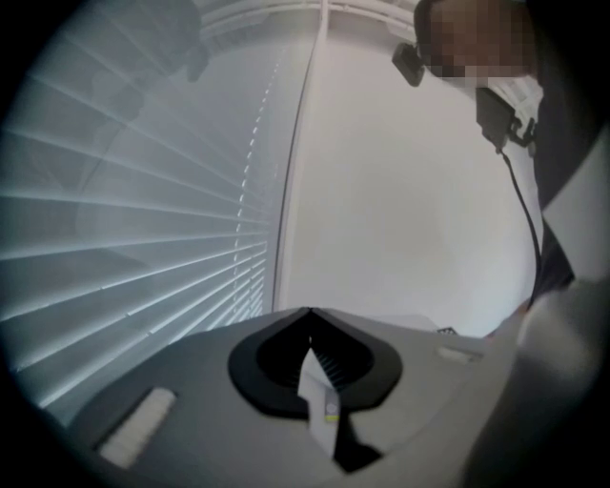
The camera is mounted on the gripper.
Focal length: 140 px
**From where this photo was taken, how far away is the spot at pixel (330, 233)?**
619 millimeters

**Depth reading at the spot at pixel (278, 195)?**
337 millimeters

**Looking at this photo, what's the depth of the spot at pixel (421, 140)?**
522 millimeters

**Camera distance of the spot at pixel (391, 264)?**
615 millimeters

